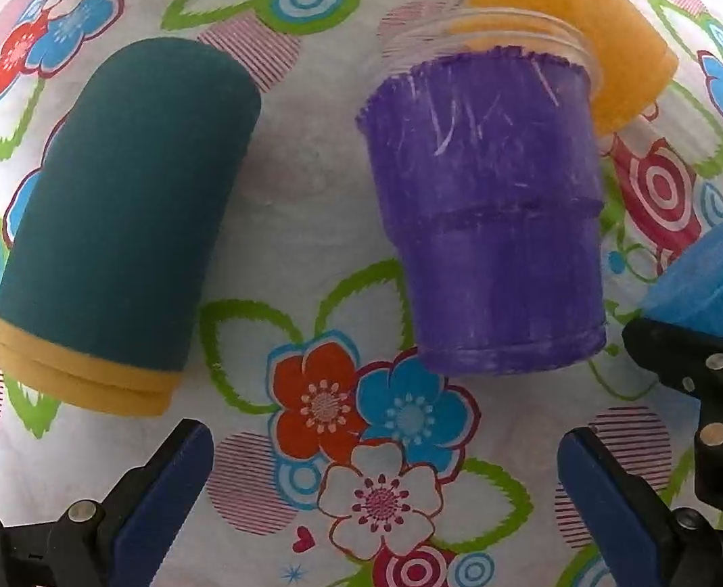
1. Please estimate how far the purple cup near (486,218) lies from the flowered cloth near (310,306).
about 7.2cm
2. Please estimate how far the spot at (389,132) lies from the spot at (498,527).
about 13.3cm
3. Please estimate how far the spot at (280,402) lies from the spot at (104,508).
about 7.2cm
4. Please estimate how far the spot at (235,100) lies from the spot at (573,522).
about 18.8cm
5. Does the camera see the flowered cloth near (310,306) at a greater distance than the spot at (235,100)?
yes
6. distance camera the purple cup near (486,218)
about 8.5cm
